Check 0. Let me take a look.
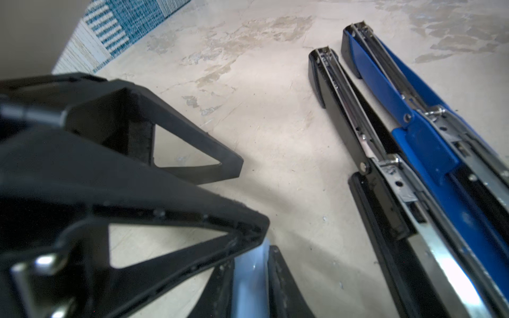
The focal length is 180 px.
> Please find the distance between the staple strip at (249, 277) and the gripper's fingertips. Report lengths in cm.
0.8cm
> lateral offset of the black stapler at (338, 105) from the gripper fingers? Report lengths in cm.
7.4cm to the right
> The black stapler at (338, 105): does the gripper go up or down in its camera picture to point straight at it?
up
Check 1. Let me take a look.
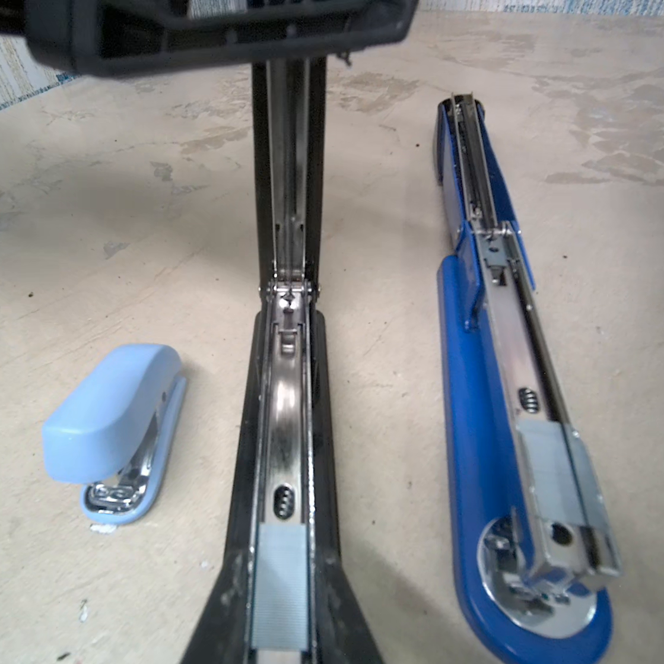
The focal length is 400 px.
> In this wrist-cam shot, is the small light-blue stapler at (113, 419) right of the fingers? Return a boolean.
false
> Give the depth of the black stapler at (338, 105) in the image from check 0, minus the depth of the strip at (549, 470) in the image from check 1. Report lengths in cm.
4.5cm
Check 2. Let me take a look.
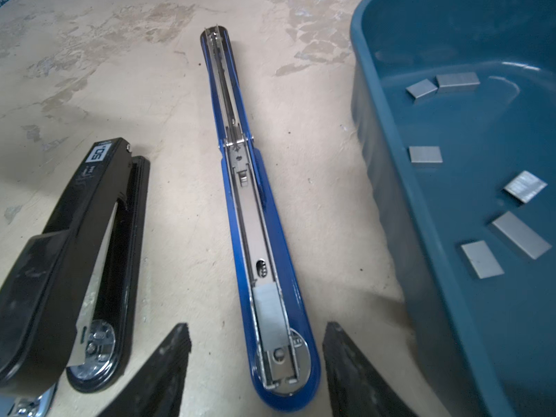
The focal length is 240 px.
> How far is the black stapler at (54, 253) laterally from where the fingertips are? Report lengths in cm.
9.8cm to the left
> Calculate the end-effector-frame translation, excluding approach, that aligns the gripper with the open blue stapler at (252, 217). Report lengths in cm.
0.1cm to the left, then 2.0cm up
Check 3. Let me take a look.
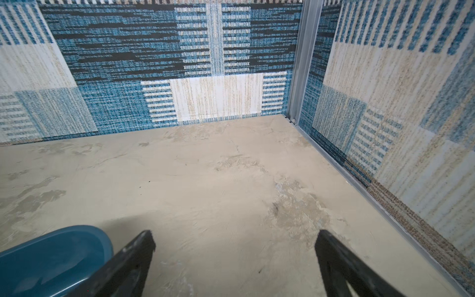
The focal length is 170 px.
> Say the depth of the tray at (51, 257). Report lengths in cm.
15.6cm
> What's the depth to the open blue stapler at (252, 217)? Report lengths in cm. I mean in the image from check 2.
13.7cm
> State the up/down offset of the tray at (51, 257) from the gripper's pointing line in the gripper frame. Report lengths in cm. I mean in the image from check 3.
6.9cm down
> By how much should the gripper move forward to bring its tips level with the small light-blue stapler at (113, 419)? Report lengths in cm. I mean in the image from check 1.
4.0cm
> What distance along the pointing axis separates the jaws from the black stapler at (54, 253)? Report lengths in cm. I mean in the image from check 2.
3.2cm
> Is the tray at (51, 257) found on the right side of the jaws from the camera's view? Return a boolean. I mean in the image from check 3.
false
